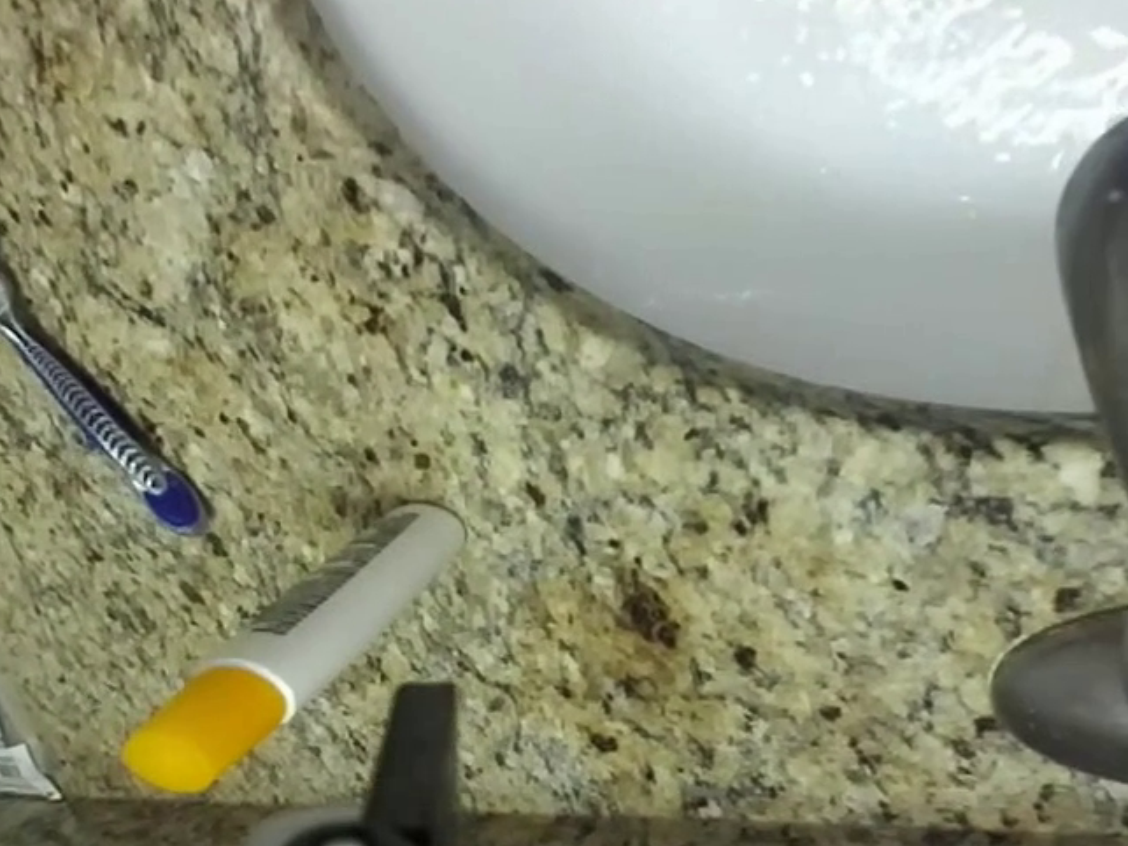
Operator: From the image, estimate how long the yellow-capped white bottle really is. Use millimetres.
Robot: 118 mm.
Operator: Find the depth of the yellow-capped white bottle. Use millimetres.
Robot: 350 mm.
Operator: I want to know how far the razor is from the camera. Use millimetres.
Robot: 448 mm.
